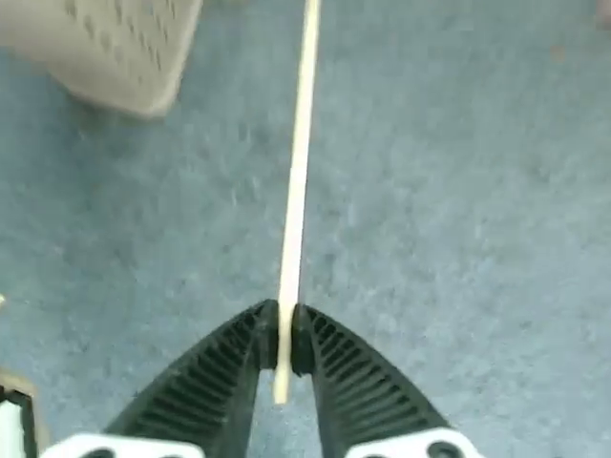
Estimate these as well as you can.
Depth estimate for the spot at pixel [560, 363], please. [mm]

roughly 296 millimetres

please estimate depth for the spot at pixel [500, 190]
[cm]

roughly 28.7 centimetres

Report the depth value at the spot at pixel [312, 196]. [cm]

roughly 27.8 centimetres

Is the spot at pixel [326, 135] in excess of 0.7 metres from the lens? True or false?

false

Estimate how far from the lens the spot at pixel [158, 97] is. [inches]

roughly 10.5 inches

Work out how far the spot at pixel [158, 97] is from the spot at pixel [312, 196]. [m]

roughly 0.113 metres

